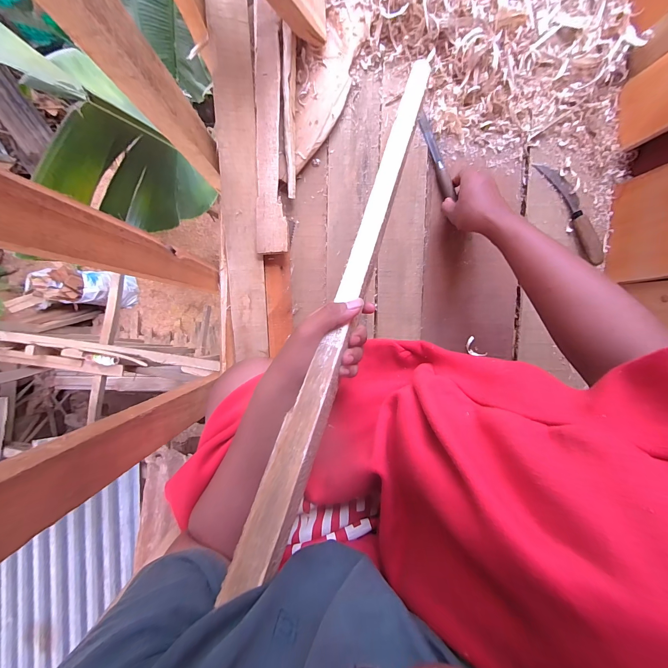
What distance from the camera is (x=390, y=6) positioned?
488 mm

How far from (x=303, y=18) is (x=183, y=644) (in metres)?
0.699

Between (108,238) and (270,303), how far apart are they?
261 millimetres

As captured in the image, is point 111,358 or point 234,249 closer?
point 234,249

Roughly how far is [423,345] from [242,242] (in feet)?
1.069

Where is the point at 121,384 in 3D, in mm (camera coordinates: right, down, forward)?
(-1713, 408, 2419)

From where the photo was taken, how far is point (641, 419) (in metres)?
0.154

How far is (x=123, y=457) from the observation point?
30.5 centimetres

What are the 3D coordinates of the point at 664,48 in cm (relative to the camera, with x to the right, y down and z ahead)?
(49.9, -43.1, 45.2)

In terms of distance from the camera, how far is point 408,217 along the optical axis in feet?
1.752

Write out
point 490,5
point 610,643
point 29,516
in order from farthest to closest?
point 490,5
point 29,516
point 610,643

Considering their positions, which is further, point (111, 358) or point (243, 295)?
point (111, 358)

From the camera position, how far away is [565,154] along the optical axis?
52.8 cm

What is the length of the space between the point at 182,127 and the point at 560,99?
614mm

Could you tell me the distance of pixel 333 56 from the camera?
506mm

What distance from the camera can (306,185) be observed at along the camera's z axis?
0.539 metres

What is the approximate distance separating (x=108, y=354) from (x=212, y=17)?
1.350m

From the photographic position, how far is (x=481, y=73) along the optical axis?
1.637 ft

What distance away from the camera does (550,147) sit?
52.7 centimetres

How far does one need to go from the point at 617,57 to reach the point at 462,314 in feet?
1.639

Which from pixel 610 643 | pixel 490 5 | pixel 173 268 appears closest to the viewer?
pixel 610 643

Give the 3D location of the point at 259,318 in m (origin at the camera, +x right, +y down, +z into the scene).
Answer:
(-0.127, -0.027, 0.510)

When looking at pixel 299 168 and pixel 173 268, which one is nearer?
pixel 173 268
